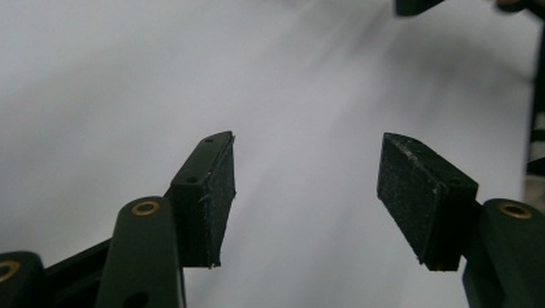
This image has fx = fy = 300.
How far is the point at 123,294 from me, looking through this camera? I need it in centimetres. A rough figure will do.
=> Roughly 5 cm from the viewpoint.
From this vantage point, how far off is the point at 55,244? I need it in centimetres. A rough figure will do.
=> Around 14 cm.
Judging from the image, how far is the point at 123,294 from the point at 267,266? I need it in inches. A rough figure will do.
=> My estimate is 5 in.
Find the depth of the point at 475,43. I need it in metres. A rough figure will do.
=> I'd say 0.31 m.
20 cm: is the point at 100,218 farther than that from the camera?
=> no
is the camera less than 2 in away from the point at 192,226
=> no
